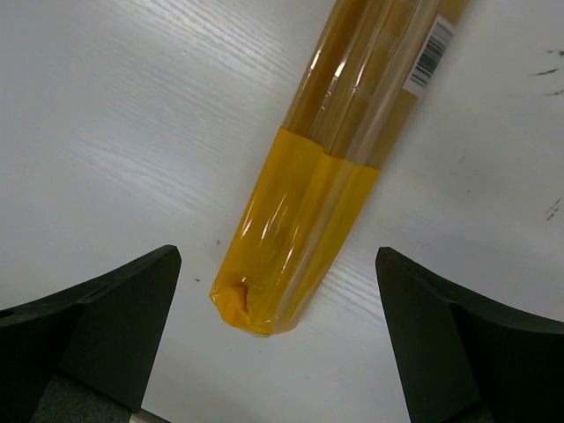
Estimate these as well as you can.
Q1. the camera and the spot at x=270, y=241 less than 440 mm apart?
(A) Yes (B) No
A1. A

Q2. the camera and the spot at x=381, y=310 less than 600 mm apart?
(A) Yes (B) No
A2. A

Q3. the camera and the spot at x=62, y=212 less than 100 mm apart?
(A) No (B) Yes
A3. A

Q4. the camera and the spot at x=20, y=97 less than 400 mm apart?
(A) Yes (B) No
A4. A

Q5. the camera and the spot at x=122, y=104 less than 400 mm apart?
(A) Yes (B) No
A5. A

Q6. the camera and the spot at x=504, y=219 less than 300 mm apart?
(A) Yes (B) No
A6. A

